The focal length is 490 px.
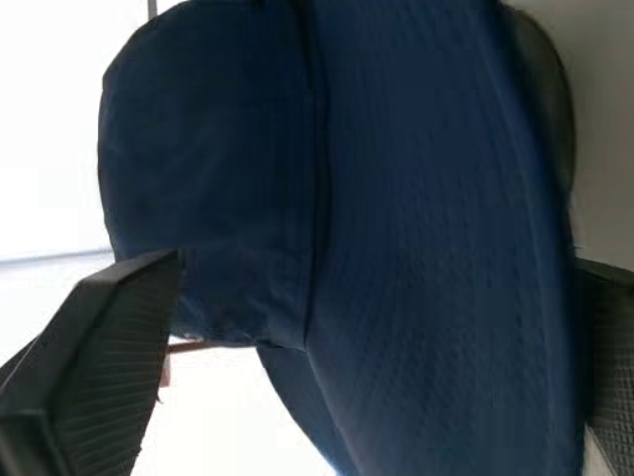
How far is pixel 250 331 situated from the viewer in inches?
6.66

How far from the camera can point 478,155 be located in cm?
6.8

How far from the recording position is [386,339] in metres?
0.11

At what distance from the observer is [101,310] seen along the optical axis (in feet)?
0.22

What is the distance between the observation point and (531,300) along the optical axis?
71 mm

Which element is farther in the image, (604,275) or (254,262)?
(254,262)

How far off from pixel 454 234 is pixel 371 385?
0.06 meters

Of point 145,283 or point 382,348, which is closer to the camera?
point 145,283

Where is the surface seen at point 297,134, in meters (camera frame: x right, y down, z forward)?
(-0.006, -0.031, 0.147)

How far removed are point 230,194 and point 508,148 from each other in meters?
0.10

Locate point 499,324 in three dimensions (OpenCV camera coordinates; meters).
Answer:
(0.028, 0.013, 0.075)

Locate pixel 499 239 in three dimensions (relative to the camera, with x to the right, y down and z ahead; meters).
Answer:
(0.026, 0.000, 0.070)

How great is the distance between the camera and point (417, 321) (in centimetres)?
9.5

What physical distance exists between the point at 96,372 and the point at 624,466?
7.6cm

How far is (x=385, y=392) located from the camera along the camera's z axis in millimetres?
116

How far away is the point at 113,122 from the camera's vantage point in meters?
0.16

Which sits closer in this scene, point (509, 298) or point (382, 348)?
point (509, 298)

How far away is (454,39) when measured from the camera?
65 mm

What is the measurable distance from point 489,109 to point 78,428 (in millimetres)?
67

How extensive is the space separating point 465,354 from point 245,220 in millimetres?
86

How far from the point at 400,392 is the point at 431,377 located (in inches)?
0.59
